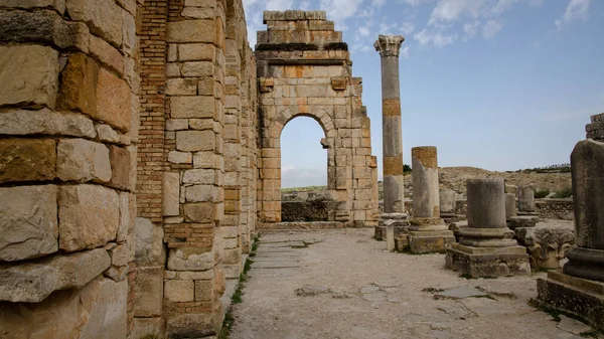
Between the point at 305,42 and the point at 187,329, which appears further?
the point at 305,42

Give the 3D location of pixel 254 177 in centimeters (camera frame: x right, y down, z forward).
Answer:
(-159, 27, 1430)

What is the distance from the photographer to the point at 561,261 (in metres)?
8.90

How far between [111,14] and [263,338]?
3.71 meters

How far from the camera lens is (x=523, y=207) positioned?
16.4 metres

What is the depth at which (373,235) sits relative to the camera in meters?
14.2

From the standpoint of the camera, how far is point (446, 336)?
4.72m

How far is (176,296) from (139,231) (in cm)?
81

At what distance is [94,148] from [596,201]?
18.8 feet

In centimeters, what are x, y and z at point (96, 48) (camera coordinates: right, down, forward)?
(-99, -58, 207)

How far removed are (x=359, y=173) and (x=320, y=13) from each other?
22.9 ft

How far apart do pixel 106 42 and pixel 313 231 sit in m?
14.2

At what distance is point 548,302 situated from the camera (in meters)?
5.66

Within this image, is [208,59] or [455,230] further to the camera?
[455,230]

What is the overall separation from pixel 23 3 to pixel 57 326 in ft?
4.36

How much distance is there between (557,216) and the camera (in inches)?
789

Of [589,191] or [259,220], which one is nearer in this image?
[589,191]

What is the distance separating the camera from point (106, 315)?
2178 mm

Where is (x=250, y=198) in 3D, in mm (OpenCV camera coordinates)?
(-1331, 749, 11039)

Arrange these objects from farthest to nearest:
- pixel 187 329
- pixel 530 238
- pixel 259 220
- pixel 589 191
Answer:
pixel 259 220 > pixel 530 238 > pixel 589 191 > pixel 187 329

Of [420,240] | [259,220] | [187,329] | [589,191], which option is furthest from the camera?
[259,220]

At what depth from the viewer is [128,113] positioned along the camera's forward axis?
254 cm

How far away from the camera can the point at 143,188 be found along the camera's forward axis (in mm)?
4789
